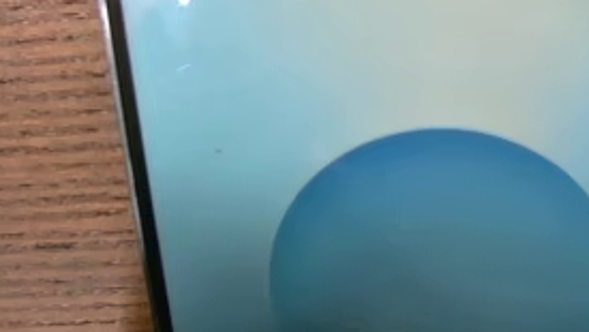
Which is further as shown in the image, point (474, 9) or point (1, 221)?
point (1, 221)

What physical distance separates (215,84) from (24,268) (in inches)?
1.74

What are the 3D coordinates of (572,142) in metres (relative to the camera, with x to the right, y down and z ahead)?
(0.029, -0.002, 0.068)

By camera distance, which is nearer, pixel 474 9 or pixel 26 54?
pixel 474 9

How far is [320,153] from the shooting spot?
7.4cm

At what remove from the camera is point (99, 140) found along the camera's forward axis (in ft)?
0.301

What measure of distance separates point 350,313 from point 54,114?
43 millimetres

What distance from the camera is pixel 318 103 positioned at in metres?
0.072

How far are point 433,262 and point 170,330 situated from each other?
0.033 meters

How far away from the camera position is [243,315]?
8.5 centimetres

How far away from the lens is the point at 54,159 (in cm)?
9.4

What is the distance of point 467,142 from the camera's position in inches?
2.78

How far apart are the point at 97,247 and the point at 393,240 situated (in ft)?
0.137

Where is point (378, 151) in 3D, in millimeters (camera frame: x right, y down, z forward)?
(9, -2, 73)

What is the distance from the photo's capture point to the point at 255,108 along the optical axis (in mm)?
74

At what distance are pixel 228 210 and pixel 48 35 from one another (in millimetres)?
31

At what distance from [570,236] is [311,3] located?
3.7 centimetres

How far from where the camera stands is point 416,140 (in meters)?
0.072

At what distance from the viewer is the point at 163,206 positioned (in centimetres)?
8.1

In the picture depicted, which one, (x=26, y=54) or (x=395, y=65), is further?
(x=26, y=54)

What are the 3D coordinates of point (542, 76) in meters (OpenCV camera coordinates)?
(0.025, -0.009, 0.066)
